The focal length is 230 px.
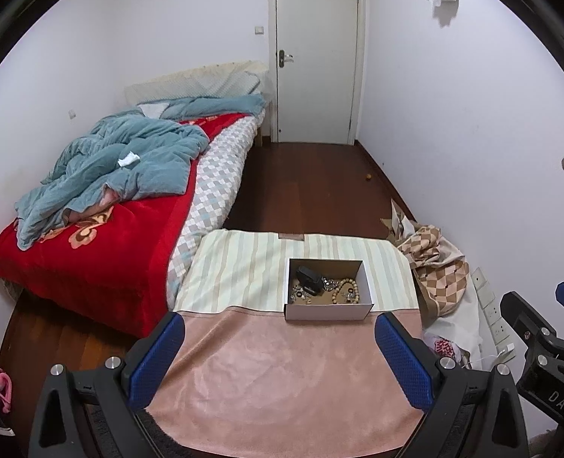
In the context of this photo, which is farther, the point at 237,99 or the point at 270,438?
the point at 237,99

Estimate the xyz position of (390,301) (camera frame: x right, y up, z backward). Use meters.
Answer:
(0.263, -0.170, -0.493)

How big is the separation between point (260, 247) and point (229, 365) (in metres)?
0.317

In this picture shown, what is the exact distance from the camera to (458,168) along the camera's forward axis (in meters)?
0.860

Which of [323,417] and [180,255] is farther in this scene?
[180,255]

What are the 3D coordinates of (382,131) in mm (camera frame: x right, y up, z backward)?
(847, 833, -1702)

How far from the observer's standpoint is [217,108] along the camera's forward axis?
1.655m

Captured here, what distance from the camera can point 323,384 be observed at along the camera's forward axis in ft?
1.171

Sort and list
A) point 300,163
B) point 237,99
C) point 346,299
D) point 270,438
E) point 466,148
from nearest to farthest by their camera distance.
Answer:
point 270,438 < point 346,299 < point 466,148 < point 237,99 < point 300,163

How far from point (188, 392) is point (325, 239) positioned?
512 mm

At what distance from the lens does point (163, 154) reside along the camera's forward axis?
0.794 meters

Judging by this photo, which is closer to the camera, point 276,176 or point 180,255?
point 180,255

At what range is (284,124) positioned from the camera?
2281 mm

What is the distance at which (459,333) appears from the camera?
0.619 meters

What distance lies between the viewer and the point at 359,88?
198.4cm

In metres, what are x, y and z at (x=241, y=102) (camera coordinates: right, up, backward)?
(-0.325, 1.059, -1.698)

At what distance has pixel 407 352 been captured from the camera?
7.4cm

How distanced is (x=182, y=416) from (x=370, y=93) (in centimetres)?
244.6

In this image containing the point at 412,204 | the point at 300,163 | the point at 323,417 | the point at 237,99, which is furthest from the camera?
the point at 300,163

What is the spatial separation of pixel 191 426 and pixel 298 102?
98.04 inches

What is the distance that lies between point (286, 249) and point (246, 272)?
0.127 metres

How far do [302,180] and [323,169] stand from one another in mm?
293

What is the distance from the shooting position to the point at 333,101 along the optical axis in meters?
2.091
